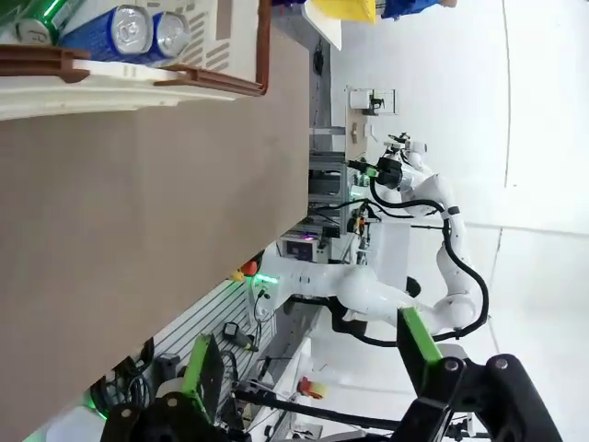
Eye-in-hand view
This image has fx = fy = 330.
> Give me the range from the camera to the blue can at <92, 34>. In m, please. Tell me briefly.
Estimated at 0.215 m.
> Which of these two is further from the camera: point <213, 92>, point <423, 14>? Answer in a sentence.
Point <423, 14> is further.
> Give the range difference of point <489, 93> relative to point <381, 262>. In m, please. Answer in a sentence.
Depth difference is 0.564 m.
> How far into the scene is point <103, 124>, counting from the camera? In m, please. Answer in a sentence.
That's 0.349 m.
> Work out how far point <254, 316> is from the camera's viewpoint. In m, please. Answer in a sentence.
It's roughly 1.133 m from the lens.
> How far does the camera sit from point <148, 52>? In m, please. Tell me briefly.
Roughly 0.257 m from the viewpoint.
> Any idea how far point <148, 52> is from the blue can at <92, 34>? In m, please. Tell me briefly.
Close to 0.060 m.
